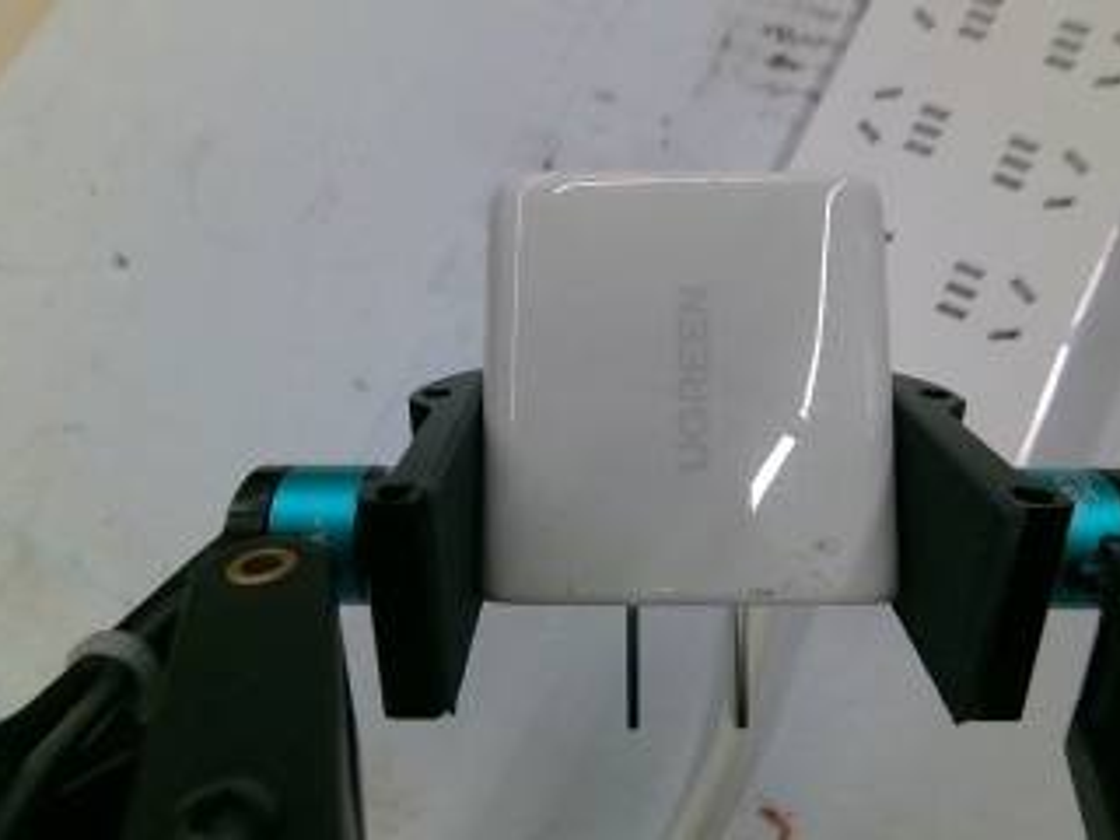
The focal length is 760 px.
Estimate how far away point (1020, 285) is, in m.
0.194
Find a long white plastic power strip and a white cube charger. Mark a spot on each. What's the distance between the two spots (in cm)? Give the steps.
Long white plastic power strip: pixel (1020, 113), depth ≈ 20.8 cm
White cube charger: pixel (687, 376), depth ≈ 9.2 cm
Offset across the image ≈ 13.2 cm
Depth offset = 20.8 - 9.2 = 11.6 cm
Total distance = sqrt(offset across the image^2 + depth offset^2) = sqrt(13.2^2 + 11.6^2) = 17.6 cm
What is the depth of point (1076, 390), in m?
0.213
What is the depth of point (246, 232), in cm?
25.3
